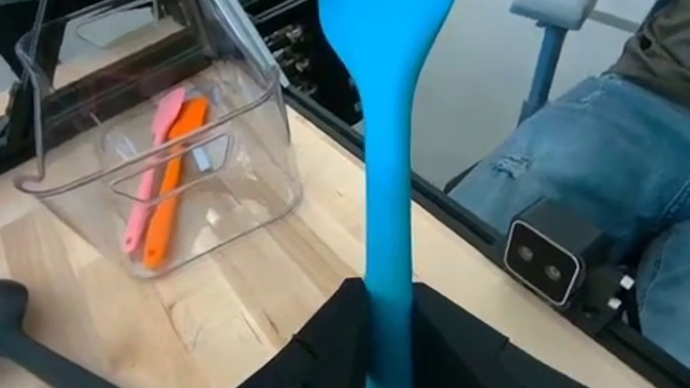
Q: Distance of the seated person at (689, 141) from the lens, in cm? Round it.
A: approximately 51 cm
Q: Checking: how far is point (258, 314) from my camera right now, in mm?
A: approximately 303 mm
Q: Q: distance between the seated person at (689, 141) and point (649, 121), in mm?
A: approximately 47 mm
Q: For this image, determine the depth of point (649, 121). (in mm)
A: approximately 544 mm
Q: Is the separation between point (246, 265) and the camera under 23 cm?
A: no
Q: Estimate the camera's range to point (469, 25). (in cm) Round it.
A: approximately 205 cm
